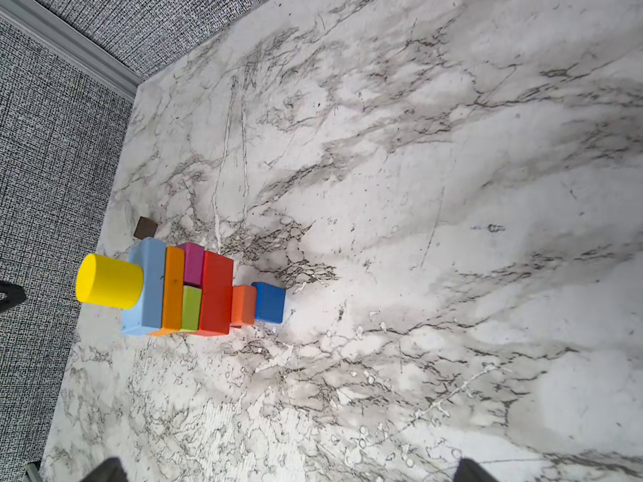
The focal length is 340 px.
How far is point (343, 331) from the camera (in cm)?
25.7
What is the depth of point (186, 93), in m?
0.514
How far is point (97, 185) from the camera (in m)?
0.693
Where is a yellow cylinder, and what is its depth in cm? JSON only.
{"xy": [109, 283], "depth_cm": 21.0}
